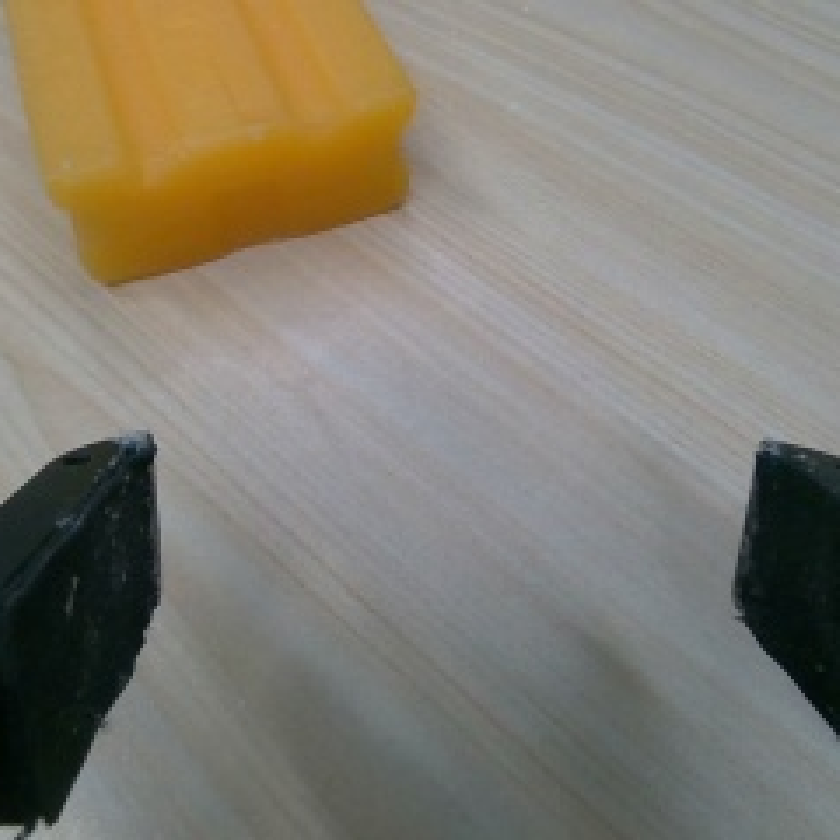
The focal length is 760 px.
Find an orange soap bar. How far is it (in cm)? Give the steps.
Pixel: (222, 110)
Endpoints: (35, 146), (407, 80)
Size in pixels = √((407 − 35)² + (146 − 80)²) = 378 px
Physical size ≈ 7.1 cm
Depth = focal length × physical size ÷ size in pixels = 760 × 7.1 ÷ 378 = 14.3 cm
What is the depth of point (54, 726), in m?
0.067
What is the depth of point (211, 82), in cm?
14.7
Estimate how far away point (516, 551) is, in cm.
13.2
